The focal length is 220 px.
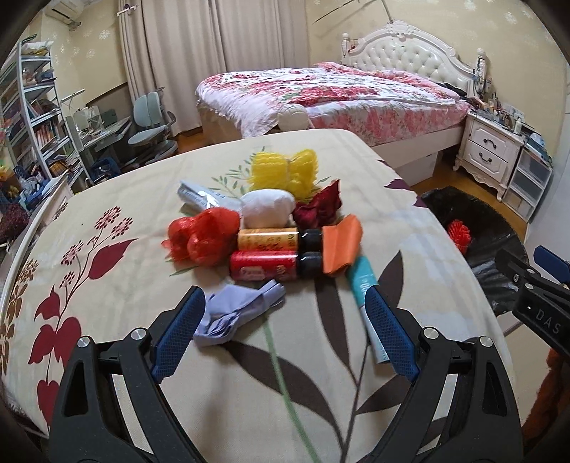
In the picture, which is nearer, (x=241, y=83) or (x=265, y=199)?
(x=265, y=199)

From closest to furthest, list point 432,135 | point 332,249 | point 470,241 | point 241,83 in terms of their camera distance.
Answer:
point 332,249
point 470,241
point 432,135
point 241,83

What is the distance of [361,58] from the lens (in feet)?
6.530

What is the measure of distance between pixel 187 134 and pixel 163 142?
1.534 ft

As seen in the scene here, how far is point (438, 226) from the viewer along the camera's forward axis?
20.3 cm

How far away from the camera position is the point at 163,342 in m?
0.066

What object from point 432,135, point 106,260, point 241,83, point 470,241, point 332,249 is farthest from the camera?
point 241,83

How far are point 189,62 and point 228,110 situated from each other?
2.000 m

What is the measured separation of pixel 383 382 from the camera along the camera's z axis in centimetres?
10.6

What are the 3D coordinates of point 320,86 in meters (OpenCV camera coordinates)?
(0.142, -0.589, 0.758)

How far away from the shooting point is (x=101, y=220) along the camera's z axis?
0.262 meters

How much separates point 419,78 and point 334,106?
140.8 centimetres

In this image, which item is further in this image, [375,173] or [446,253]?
[375,173]

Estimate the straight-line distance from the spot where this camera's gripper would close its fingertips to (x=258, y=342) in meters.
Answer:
0.045

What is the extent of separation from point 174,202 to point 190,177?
6.3 centimetres

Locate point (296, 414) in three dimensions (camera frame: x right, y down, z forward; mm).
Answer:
(7, 111, 98)

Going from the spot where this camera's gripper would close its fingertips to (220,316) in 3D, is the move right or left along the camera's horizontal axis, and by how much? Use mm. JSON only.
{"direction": "left", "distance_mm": 43}

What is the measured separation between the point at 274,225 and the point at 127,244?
18.3cm

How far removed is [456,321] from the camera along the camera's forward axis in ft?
0.414

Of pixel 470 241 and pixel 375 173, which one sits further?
pixel 470 241

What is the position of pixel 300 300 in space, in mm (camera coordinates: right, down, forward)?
(10, 52, 156)

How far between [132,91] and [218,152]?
260.6 cm

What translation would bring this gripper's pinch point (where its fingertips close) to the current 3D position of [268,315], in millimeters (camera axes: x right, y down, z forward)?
(-12, 26, 19)

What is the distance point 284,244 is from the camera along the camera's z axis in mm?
172

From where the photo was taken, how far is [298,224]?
20.0 centimetres

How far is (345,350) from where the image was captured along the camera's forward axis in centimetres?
12.6

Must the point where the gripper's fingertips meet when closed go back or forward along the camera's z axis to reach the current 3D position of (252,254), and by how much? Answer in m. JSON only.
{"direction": "forward", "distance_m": 0.031}
